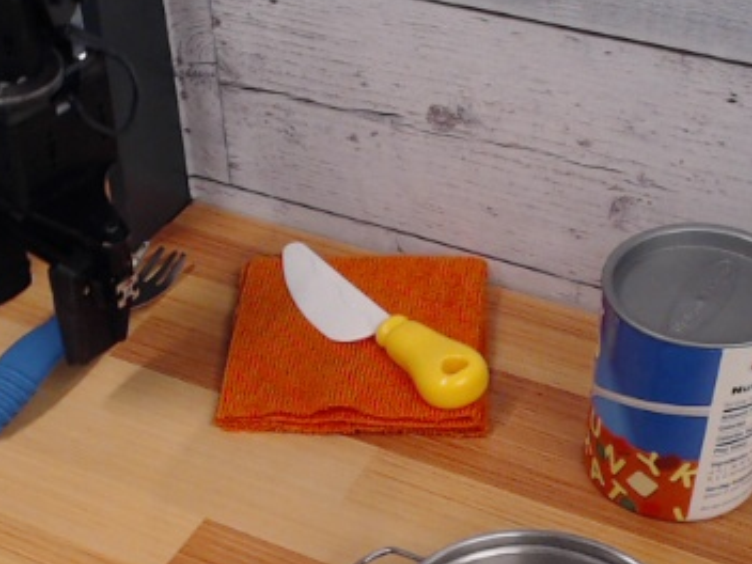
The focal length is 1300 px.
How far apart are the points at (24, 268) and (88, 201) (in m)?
0.080
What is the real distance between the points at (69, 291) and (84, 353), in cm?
3.2
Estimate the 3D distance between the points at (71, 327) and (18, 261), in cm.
6.5
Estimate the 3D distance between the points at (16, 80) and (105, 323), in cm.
10.1
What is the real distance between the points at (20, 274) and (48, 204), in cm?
7.7
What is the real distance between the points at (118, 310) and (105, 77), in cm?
8.7
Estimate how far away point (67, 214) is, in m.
0.457
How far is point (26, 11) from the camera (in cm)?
41.4
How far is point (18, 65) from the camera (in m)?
0.424
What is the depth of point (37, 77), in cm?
43.1
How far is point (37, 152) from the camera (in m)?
0.449
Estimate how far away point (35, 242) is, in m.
0.479
